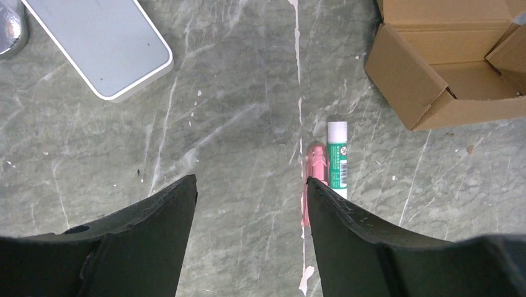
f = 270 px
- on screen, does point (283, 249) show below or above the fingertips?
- below
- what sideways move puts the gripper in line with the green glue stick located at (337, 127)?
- right: 8.1 cm
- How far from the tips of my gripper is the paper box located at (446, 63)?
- 31.1 cm
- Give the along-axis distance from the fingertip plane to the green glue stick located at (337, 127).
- 10.9 cm
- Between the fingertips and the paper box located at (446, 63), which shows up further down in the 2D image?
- the fingertips
